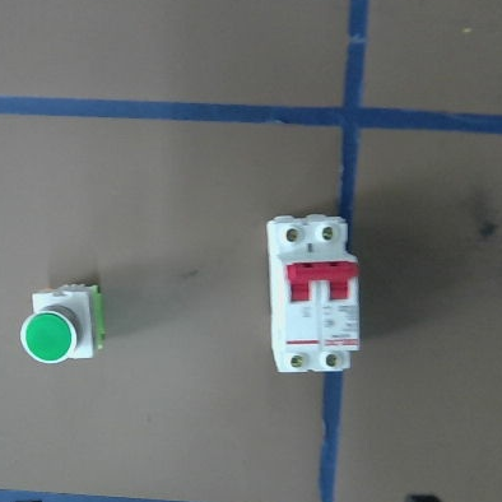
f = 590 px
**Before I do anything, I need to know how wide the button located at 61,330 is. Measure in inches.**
1.1 inches

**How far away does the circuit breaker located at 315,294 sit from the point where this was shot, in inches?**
11.6 inches

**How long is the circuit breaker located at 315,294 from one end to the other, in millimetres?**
81 millimetres

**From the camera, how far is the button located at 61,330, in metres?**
0.289 metres

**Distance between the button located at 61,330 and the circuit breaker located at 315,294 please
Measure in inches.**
5.0 inches

